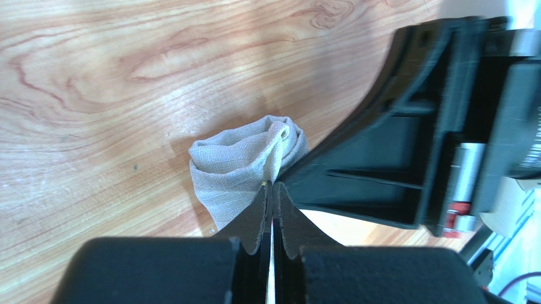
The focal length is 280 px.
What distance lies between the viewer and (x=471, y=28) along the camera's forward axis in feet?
0.36

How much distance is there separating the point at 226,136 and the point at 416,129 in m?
0.10

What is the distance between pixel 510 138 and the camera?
115 millimetres

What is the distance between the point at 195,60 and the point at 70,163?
0.276 ft

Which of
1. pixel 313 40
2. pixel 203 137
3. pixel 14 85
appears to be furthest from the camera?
pixel 313 40

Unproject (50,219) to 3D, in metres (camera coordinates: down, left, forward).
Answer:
(0.032, 0.111, 0.134)

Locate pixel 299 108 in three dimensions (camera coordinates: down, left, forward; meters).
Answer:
(-0.034, -0.018, 0.203)

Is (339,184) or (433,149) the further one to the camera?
(339,184)

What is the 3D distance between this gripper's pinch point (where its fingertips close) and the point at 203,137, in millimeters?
55

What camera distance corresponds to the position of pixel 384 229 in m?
0.29

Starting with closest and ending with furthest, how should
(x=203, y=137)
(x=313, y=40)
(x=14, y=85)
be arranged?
(x=14, y=85), (x=203, y=137), (x=313, y=40)

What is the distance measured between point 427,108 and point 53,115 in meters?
0.17

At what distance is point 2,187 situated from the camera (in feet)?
0.40

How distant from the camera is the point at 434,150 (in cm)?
12.7

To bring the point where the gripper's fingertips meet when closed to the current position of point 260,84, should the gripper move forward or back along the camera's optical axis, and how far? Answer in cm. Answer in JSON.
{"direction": "forward", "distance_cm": 3.4}

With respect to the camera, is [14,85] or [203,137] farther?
[203,137]

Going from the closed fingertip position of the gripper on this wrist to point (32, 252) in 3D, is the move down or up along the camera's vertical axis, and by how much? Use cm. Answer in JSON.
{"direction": "down", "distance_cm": 2.9}

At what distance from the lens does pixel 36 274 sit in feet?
0.44

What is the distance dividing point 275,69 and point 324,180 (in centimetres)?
8.6

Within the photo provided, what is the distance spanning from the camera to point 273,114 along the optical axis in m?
0.19

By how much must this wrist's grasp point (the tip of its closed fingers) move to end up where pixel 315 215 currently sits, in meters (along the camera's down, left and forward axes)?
(0.032, -0.036, 0.083)

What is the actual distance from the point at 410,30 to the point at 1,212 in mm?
212

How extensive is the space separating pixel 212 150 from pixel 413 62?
0.11 m

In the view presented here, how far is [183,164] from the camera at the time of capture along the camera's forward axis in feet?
0.54

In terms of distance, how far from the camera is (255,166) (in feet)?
0.48

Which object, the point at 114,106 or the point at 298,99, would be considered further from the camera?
the point at 298,99

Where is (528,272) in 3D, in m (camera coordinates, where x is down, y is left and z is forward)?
(0.264, -0.565, 0.606)
